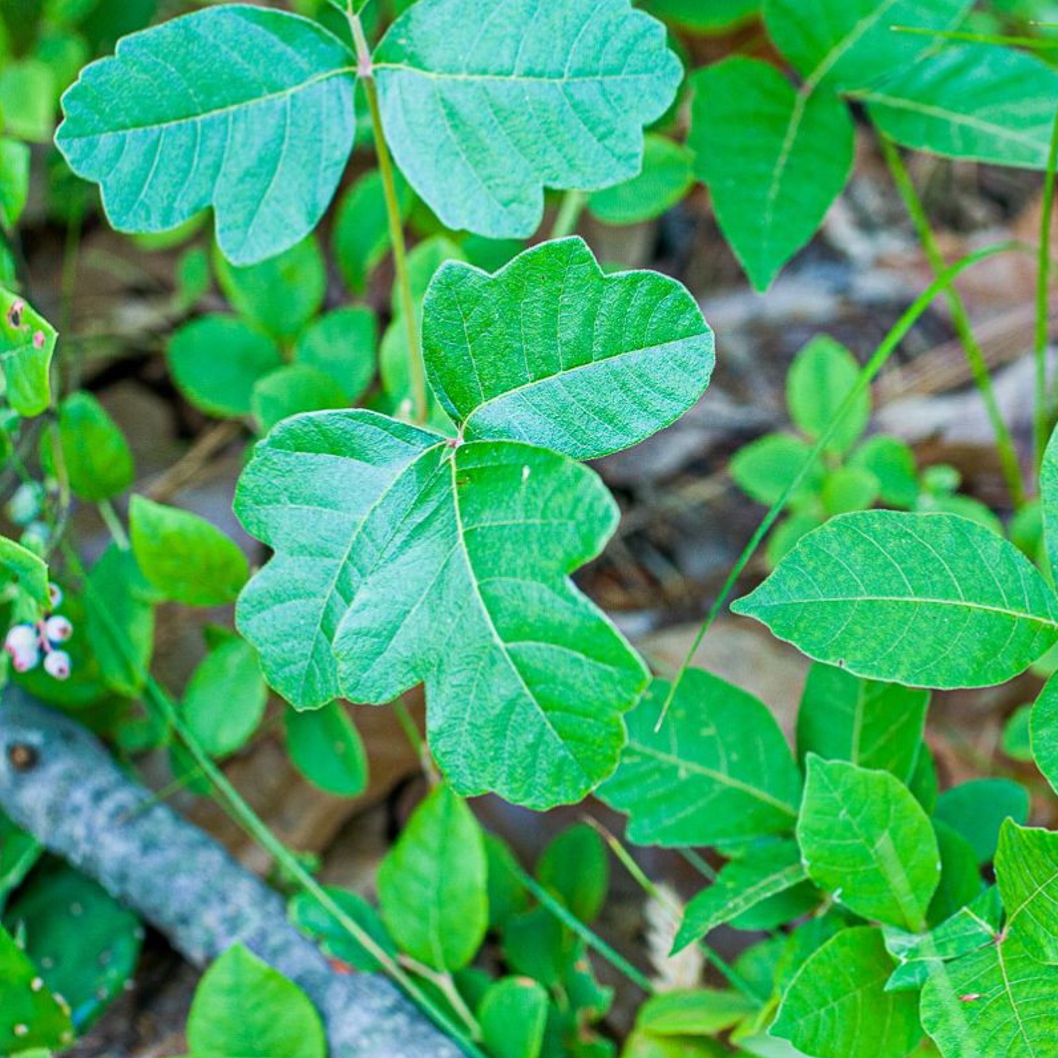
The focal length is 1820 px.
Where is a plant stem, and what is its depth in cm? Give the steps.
Position in the image: (394, 227)
Edge pixels: (354, 15), (423, 420)
Span in pixels = sqrt((423 - 354)^2 + (420 - 15)^2) = 411 px
Actual span: about 8.0 cm
Depth = focal length * actual span / span in pixels = 1820 * 8.0 / 411 = 35.4 cm
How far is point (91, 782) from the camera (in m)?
0.39
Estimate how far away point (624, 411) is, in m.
0.30
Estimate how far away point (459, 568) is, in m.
0.30
